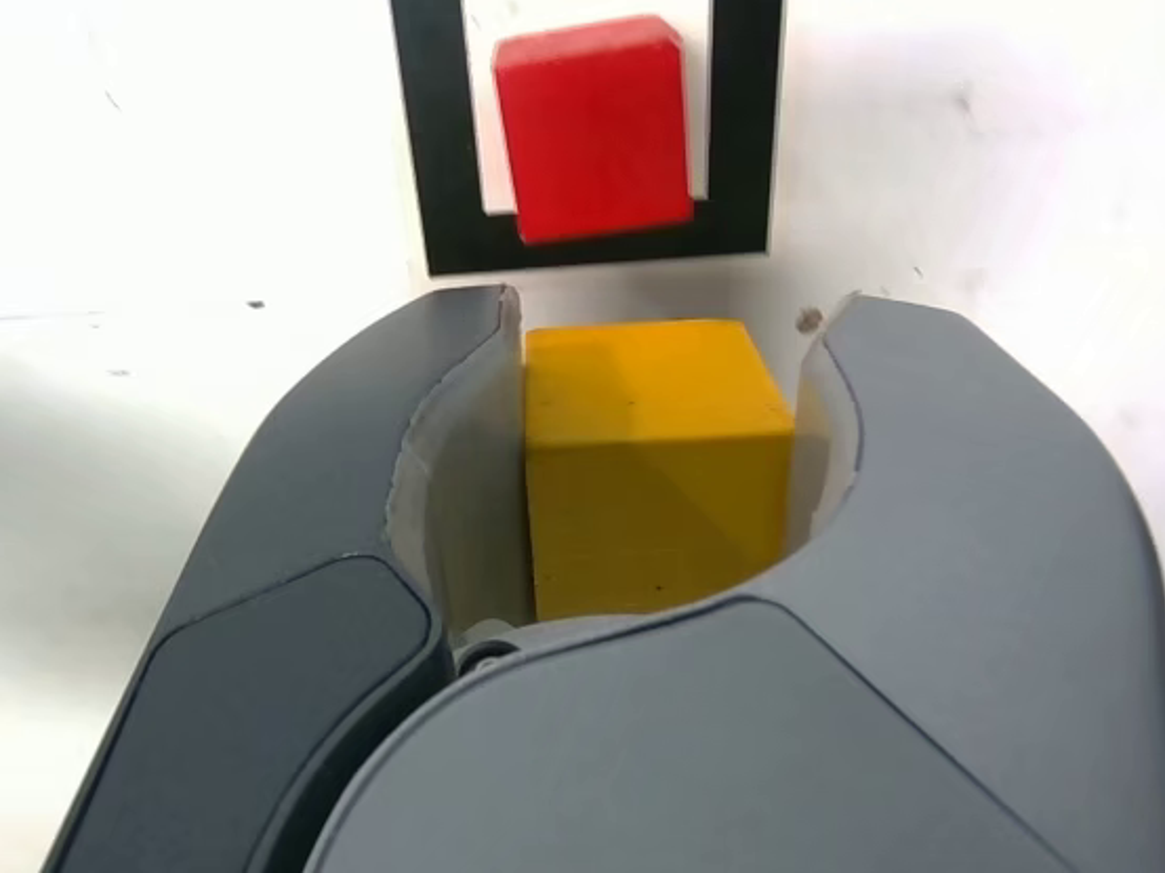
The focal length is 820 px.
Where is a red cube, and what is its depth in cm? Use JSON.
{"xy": [594, 93], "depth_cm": 17.4}
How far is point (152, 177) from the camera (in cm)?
22.5
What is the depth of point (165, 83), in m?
0.213
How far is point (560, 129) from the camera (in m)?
0.178
